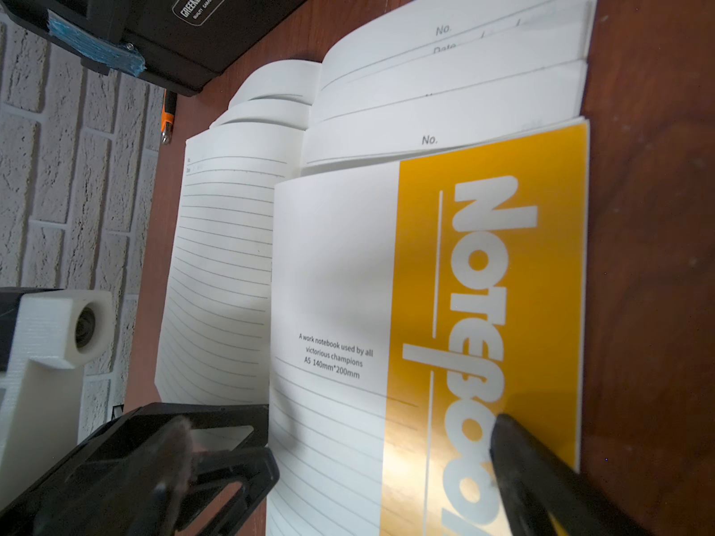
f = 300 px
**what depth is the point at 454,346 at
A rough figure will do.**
Looks like 4 inches.

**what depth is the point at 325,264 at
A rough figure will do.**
Looks like 6 inches.

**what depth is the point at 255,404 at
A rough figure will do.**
Looks like 7 inches.

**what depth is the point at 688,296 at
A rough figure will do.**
Looks like 3 inches.

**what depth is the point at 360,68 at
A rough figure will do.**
Looks like 6 inches.

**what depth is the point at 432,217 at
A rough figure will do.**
Looks like 5 inches.

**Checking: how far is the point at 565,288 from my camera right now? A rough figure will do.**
It's about 4 inches away.

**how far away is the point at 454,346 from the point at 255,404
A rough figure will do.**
~5 inches

